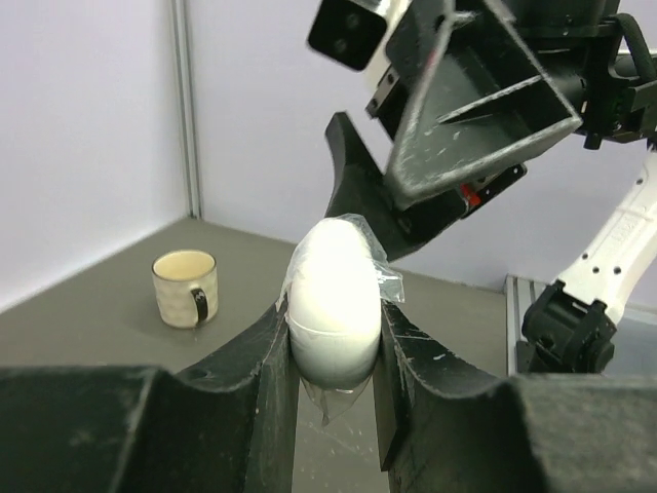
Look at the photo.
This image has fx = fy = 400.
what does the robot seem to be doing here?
passing a wrapped white item between grippers
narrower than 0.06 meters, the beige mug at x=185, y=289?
no
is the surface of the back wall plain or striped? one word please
plain
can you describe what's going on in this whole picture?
a gripper at the bottom of the view is holding a white item in clear plastic, with another black robot gripper right next to it. behind them is a grey tabletop with a cream mug that has a dark handle. pale walls surround the table, and part of a white and black robot arm shows on the right.
